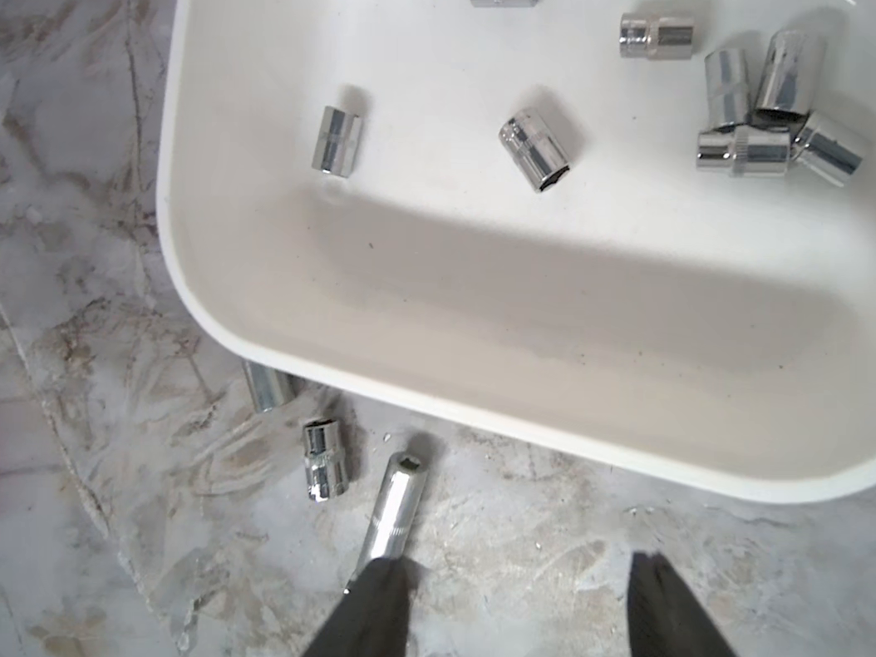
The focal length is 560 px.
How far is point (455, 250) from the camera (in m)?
0.23
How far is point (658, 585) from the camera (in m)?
0.08
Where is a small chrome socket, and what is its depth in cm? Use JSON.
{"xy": [533, 149], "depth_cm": 20.9}
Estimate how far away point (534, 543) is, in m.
0.23
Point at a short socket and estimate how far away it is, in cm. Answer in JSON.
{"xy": [661, 37], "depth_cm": 20.5}
